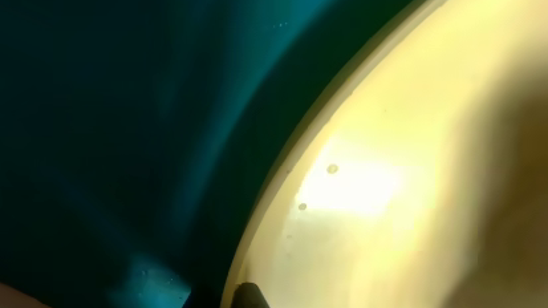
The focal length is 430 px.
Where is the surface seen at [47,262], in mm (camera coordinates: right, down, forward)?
(-47, 22, 84)

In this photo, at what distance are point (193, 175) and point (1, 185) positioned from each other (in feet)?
0.118

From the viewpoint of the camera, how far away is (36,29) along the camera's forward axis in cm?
6.7

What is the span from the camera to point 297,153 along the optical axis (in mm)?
91

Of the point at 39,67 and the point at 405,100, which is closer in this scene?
the point at 39,67

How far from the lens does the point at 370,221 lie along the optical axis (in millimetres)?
104

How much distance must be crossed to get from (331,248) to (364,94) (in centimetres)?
3.7

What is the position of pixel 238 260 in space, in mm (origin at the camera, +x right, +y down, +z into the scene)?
(-8, 24, 96)

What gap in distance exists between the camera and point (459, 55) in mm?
93

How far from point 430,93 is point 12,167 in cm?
8.5

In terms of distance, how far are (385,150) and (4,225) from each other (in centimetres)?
8.0

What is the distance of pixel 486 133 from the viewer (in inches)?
4.09

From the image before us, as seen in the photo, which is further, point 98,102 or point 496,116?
point 496,116

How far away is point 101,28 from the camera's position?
0.229ft

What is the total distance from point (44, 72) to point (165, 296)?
0.181ft

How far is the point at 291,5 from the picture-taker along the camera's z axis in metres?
0.078

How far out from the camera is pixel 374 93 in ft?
0.299

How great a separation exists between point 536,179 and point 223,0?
0.091m

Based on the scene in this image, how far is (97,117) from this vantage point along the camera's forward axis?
0.247 ft

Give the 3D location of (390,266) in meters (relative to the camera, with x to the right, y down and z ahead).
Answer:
(0.029, 0.028, 0.113)
